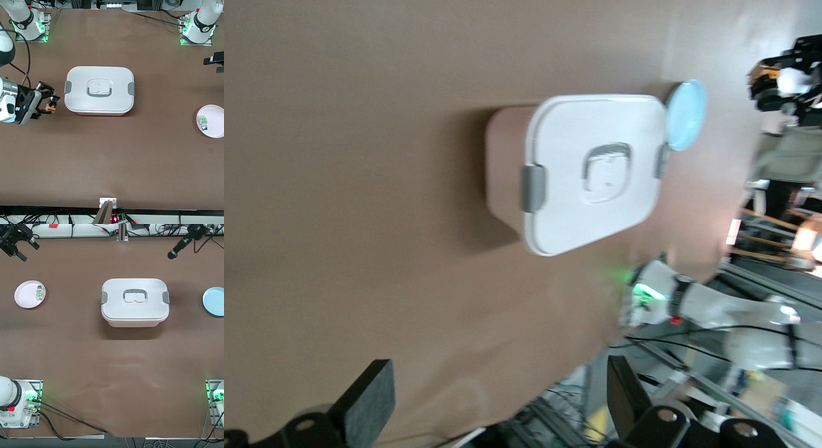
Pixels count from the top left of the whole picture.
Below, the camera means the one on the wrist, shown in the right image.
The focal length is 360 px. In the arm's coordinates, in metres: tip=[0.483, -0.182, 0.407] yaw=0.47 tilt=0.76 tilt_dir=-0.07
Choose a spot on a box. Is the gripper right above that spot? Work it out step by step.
Box: pixel (594, 173)
Spot straight below the gripper: (308, 171)
Offset right in the picture ≈ 0.361 m
Offset up in the picture ≈ -0.043 m
Picture right, in the arm's axes = (cos(yaw), sin(yaw)) = (cos(0.47), sin(0.47)) = (0.892, 0.453)
Picture up, in the arm's axes = (-sin(yaw), cos(yaw)) = (-0.453, 0.892)
Move = offset right * picture right + offset up * picture up = 0.361 * (0.892, 0.453) + (-0.043) * (-0.453, 0.892) = (0.341, 0.125) m
Goal = tip + move = (0.483, -0.182) + (0.341, 0.125) = (0.824, -0.057) m
Length of the move = sqrt(0.341^2 + 0.125^2) = 0.363 m
Lined up (within 0.02 m)? 0.363 >= 0.02, so no
